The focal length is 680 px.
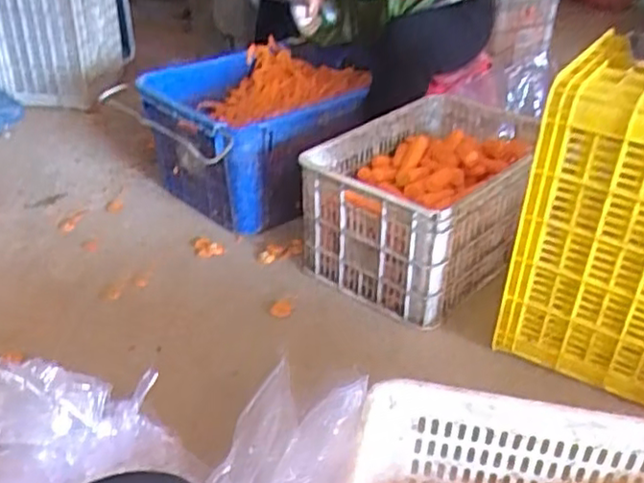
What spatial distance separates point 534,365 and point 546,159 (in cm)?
41.7

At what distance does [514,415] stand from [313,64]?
121.2 cm

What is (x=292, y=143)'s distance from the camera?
1.379 m

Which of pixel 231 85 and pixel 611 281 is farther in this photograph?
pixel 231 85

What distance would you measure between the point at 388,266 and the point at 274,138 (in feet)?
1.146

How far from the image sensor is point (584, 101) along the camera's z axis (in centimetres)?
97.1

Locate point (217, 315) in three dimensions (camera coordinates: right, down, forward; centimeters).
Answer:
(-19.8, 14.1, 129.8)

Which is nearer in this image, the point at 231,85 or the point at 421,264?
the point at 421,264

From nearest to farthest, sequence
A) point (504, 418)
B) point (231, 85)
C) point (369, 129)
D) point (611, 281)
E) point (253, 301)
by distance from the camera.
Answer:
point (504, 418), point (611, 281), point (253, 301), point (369, 129), point (231, 85)

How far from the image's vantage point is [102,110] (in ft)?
6.607

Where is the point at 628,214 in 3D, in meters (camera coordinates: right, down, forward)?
(0.456, -0.040, 1.015)

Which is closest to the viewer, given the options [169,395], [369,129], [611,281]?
[611,281]

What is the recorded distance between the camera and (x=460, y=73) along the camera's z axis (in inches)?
68.68

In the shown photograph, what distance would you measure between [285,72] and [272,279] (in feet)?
1.860

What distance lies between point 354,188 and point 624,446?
0.669 meters

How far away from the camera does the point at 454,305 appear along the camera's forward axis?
1338 mm

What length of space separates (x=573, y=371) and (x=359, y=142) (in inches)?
24.34

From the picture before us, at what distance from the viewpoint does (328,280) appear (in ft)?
4.641

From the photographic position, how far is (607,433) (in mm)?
768

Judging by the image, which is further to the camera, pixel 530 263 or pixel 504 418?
pixel 530 263

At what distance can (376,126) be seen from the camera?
4.855 ft

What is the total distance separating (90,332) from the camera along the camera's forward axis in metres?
1.272

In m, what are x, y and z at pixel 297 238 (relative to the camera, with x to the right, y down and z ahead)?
(-0.053, -0.005, 1.458)
